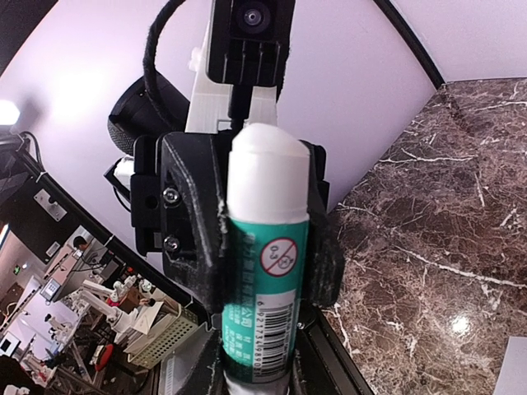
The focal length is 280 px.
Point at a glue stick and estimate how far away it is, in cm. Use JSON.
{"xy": [268, 181], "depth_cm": 6.5}
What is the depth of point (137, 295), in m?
1.144
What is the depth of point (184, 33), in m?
0.580
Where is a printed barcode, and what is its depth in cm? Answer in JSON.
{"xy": [273, 320], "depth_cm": 7.0}
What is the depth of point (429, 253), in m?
0.389
